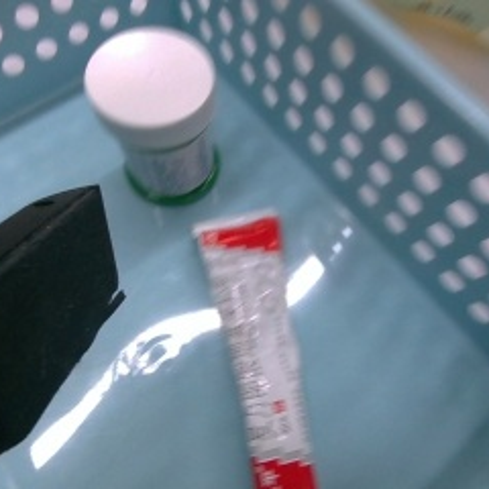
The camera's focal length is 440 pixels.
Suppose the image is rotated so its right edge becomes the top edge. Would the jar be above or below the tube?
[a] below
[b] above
[a] below
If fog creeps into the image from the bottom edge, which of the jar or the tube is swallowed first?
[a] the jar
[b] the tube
[b] the tube
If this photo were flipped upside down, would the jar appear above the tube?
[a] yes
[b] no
[b] no
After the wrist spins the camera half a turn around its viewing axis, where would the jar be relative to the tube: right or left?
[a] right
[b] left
[a] right
